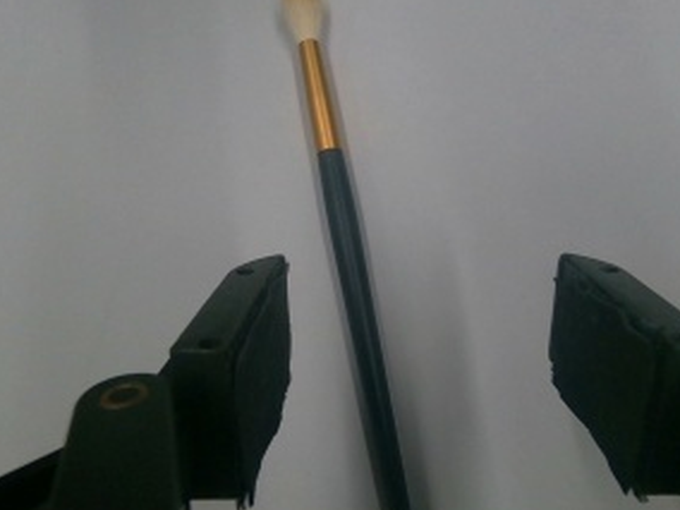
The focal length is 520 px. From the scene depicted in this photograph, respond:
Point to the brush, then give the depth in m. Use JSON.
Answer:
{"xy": [350, 247], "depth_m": 0.145}

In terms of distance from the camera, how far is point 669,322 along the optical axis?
6.9 cm

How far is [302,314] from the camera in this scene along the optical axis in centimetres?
14.5

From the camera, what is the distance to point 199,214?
154 millimetres

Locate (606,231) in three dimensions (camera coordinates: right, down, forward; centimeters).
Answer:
(7.5, -0.7, 14.1)

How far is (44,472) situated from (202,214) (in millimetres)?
98

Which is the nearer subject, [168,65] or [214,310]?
[214,310]

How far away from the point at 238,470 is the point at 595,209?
0.393 feet

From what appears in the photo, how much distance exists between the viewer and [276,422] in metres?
0.086

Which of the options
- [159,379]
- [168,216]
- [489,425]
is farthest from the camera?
[168,216]

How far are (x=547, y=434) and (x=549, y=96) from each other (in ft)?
0.316

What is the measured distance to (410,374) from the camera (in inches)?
5.43

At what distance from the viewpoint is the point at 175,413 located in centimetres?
6.7

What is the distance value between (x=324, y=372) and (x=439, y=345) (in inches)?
1.25

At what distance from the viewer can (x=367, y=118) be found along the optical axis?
0.156 meters

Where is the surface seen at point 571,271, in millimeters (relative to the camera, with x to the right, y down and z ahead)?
(41, 3, 89)

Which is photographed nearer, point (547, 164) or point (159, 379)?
point (159, 379)

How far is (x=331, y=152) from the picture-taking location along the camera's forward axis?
0.148 m
